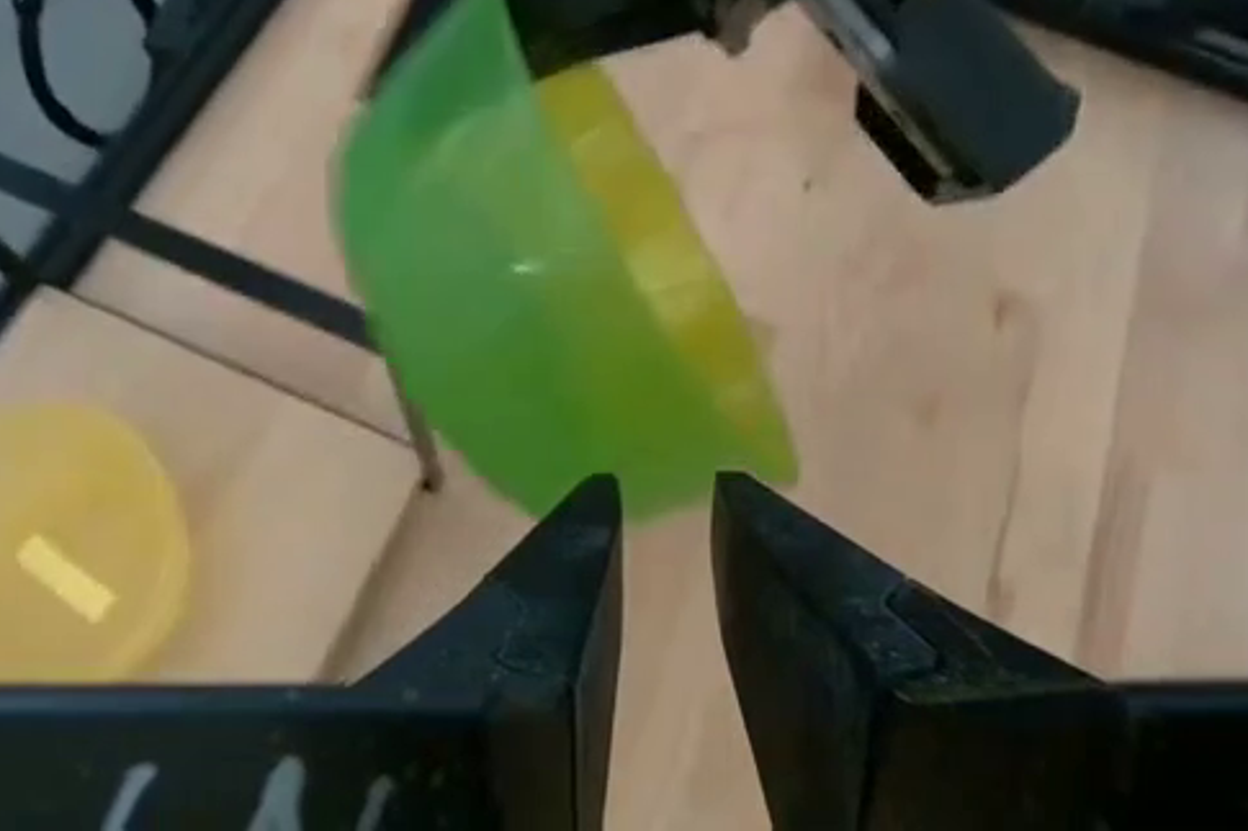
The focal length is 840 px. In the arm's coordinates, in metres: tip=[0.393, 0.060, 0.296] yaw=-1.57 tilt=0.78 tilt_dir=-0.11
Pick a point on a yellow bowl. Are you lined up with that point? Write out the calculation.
Yellow bowl: pixel (14, 577)
Going straight down, the gripper lands at: (554, 685)
Error right in the picture ≈ -0.220 m
Error up in the picture ≈ 0.035 m
Picture right, in the arm's axes = (cos(yaw), sin(yaw)) = (cos(-1.57), sin(-1.57)) = (0.001, -1.000)
Picture up, in the arm's axes = (-sin(yaw), cos(yaw)) = (1.000, 0.001)
Move = error right × picture right + error up × picture up = -0.220 × (0.001, -1.000) + 0.035 × (1.000, 0.001) = (0.035, 0.220) m
Goal = tip + move = (0.393, 0.060) + (0.035, 0.220) = (0.428, 0.280) m
Distance to move = √(0.035² + 0.220²) = 0.223 m
Lined up (within 0.02 m)? 0.223 ≥ 0.02, so no
